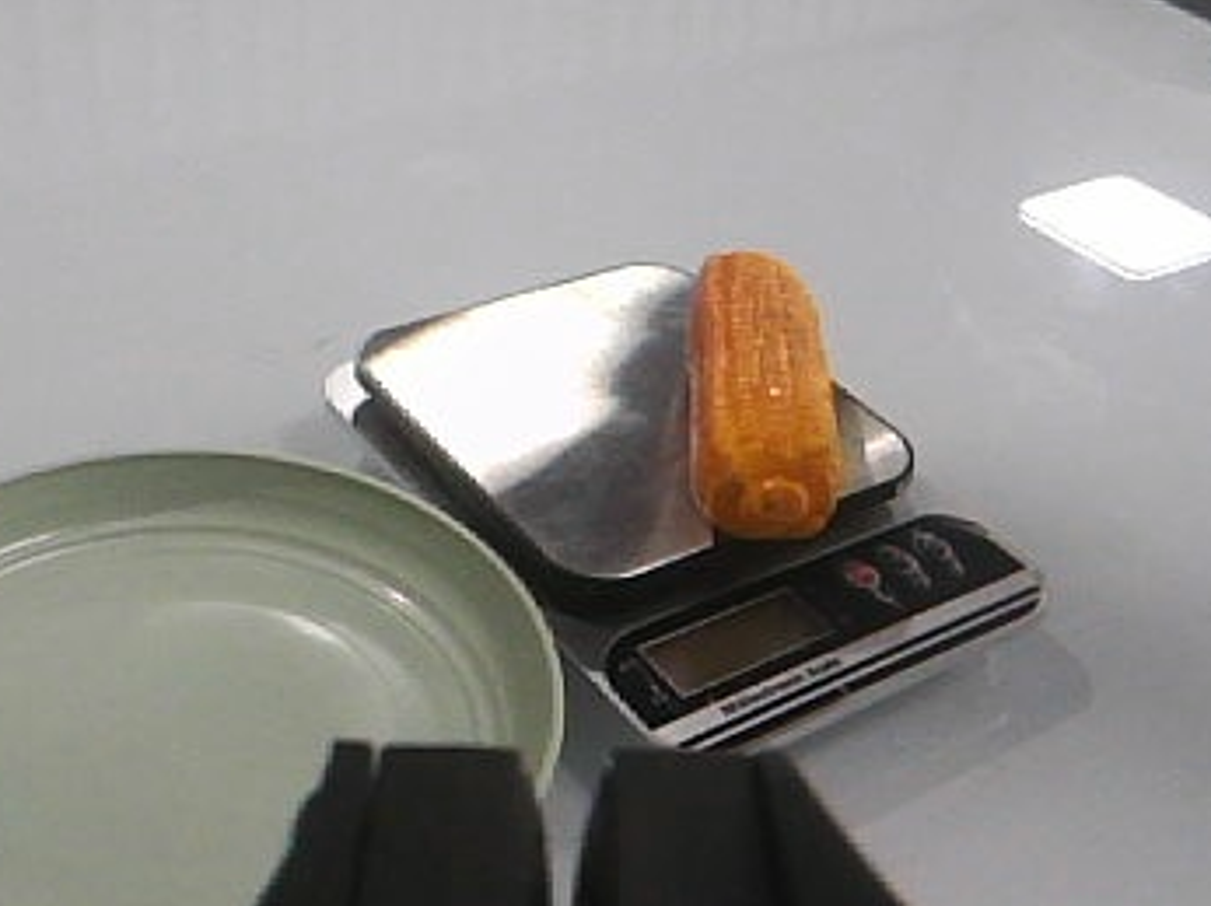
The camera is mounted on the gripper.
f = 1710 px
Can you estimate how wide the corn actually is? 39 mm
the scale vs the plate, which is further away The scale
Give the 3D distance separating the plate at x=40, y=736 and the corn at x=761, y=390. 213 mm
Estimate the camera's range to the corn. 479 mm
